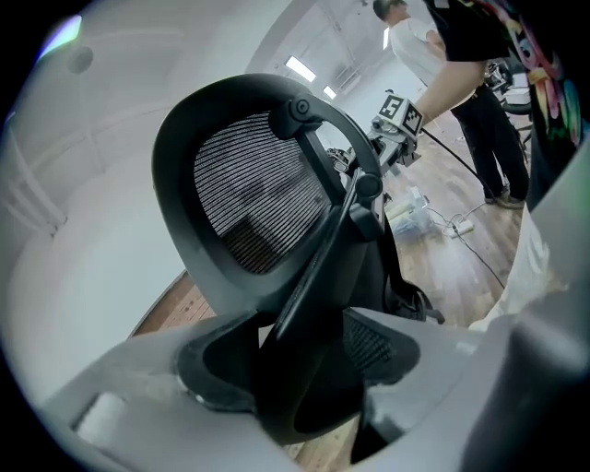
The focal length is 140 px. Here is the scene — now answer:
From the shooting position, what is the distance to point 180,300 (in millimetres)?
858

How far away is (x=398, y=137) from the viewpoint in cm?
22.5

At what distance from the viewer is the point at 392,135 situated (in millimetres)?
233

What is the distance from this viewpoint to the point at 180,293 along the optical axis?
88.1 cm

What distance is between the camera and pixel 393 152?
23.2cm

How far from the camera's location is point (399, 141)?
22.5cm

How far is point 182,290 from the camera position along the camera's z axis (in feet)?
2.970
